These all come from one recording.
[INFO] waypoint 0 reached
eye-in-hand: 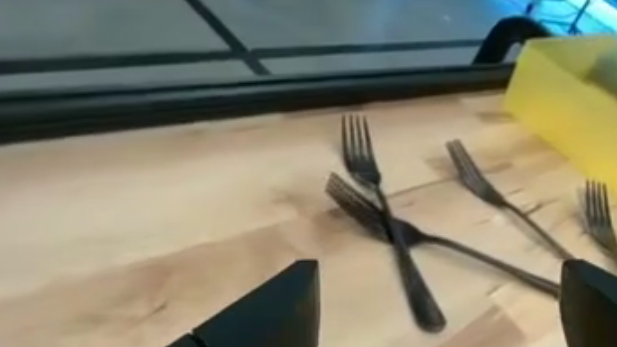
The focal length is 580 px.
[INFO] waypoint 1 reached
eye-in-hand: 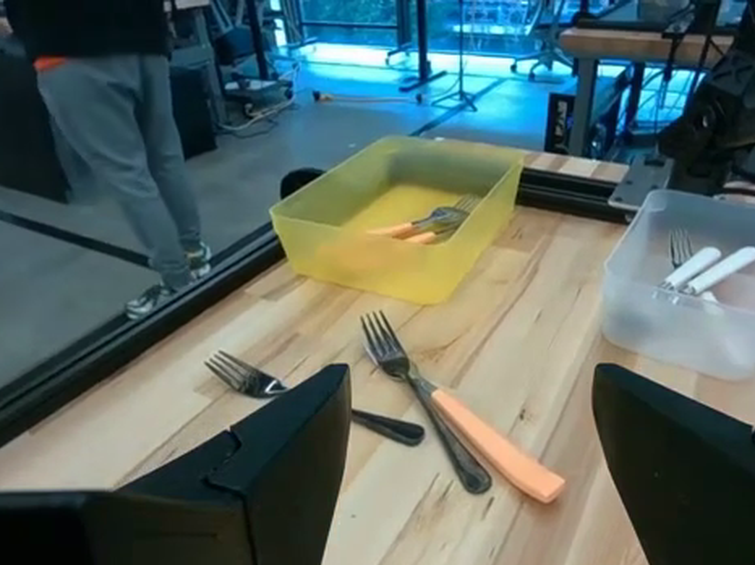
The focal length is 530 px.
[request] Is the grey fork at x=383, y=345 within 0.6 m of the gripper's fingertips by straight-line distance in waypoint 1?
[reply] Yep.
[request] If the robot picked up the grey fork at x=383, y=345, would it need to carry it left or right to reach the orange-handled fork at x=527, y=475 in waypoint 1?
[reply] Right.
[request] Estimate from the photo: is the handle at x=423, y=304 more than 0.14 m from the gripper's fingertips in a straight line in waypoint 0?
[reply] Yep.
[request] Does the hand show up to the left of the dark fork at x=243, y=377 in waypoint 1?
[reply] Nope.
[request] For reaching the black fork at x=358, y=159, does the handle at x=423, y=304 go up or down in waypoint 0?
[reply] Up.
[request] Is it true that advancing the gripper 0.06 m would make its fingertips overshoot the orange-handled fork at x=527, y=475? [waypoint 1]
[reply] Nope.
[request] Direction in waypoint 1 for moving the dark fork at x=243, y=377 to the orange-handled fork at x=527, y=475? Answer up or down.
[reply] Down.
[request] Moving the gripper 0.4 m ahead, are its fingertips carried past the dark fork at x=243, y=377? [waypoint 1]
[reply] Yep.
